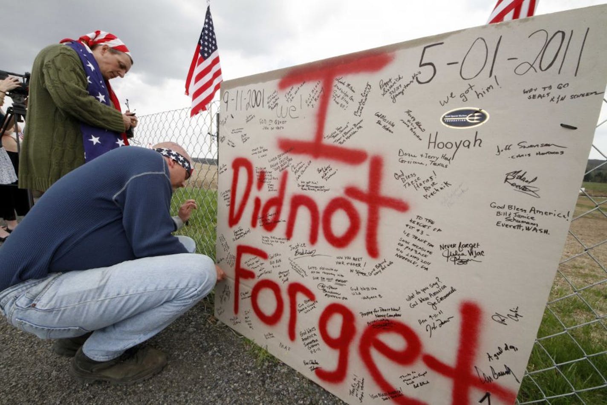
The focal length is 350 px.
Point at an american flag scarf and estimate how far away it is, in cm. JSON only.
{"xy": [104, 95], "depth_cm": 164.5}
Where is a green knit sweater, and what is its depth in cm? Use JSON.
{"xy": [59, 118], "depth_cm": 155.8}
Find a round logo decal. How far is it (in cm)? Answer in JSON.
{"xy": [465, 118], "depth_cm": 99.1}
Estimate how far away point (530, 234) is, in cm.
93.6
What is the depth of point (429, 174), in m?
1.05
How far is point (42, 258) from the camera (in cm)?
112.6
